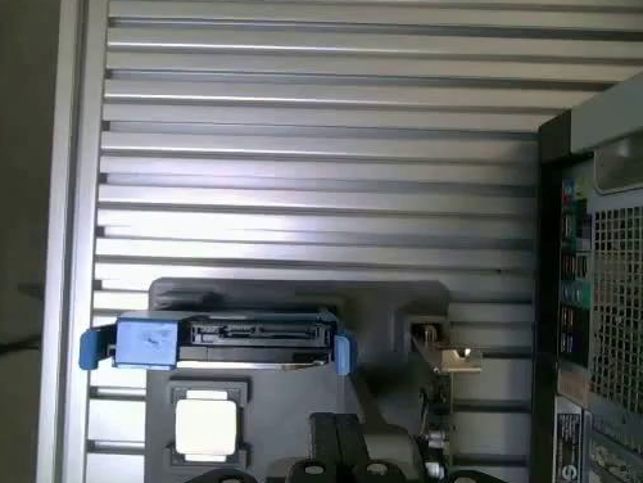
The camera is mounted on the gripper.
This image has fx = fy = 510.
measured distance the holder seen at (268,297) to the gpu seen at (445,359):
155 mm.
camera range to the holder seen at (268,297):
367 mm.
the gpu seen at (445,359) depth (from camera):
248 mm.
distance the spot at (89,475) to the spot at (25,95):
1113 mm.
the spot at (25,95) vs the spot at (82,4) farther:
The spot at (25,95).
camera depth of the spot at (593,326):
318 mm.
